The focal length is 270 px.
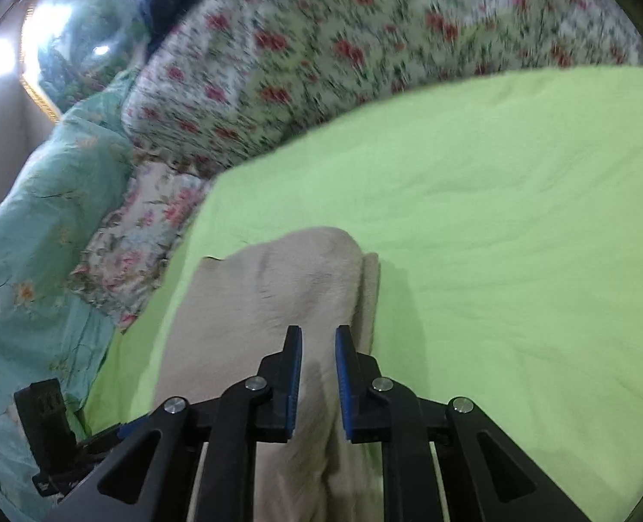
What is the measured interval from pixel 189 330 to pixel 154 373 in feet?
0.649

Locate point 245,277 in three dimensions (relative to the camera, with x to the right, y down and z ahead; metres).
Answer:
(-0.069, 0.015, 0.232)

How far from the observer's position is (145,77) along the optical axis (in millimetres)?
392

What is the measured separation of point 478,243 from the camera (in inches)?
7.15

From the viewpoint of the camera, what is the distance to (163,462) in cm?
4.2

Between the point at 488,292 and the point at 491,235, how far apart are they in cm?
4.9

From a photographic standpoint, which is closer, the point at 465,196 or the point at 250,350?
the point at 250,350

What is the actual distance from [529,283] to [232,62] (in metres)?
0.475

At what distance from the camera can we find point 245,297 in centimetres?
21.7

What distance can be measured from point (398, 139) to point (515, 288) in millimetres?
218

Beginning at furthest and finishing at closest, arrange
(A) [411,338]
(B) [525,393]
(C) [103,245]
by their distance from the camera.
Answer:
1. (C) [103,245]
2. (A) [411,338]
3. (B) [525,393]

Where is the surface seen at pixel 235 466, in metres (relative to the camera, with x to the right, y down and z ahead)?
(-0.019, 0.046, 0.045)

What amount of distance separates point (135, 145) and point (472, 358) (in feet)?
2.617

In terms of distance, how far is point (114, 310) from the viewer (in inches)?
19.56

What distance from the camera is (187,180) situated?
0.545 m

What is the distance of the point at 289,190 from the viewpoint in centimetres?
35.6

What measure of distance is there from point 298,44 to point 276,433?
0.434 meters

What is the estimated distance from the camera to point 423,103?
293 mm

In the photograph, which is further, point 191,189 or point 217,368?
point 191,189

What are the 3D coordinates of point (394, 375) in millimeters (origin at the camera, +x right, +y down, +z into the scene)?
(51, 79, 168)

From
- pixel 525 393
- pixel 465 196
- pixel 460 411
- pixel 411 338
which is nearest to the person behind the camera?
pixel 460 411

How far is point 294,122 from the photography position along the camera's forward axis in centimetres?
42.4

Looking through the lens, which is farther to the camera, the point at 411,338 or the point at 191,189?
the point at 191,189
